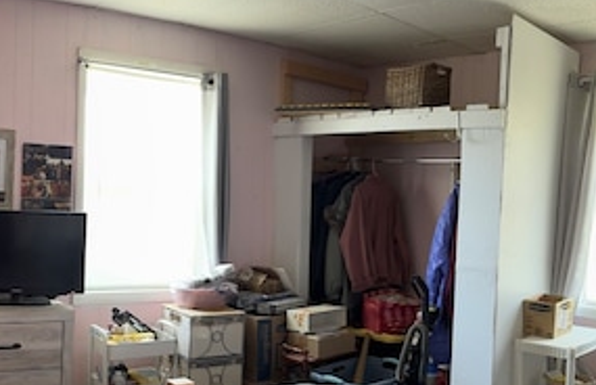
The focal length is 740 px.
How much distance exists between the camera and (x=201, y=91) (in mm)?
4494

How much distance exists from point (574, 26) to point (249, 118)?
179cm

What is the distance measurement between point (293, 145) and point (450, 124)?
1122mm

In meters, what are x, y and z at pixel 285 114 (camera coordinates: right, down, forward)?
(-0.10, -0.48, 4.79)

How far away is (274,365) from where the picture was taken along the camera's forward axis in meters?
4.27

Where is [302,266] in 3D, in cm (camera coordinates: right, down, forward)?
(2, 48, 481)

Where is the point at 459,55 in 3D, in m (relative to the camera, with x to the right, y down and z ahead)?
(0.97, -0.83, 5.07)

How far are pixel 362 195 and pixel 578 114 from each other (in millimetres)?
1252

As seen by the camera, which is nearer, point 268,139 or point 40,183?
point 40,183

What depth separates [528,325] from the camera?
408cm

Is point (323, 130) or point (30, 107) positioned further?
point (323, 130)

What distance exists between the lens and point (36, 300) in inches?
140

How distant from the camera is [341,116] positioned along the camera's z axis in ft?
14.9

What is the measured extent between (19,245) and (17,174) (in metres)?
0.41

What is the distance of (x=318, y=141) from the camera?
526 cm

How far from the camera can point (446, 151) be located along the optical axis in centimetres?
506

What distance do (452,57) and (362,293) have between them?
161cm

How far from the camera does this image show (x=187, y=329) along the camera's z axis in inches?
153

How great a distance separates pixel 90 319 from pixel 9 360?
78cm

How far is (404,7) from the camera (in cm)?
394

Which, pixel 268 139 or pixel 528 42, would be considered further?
pixel 268 139
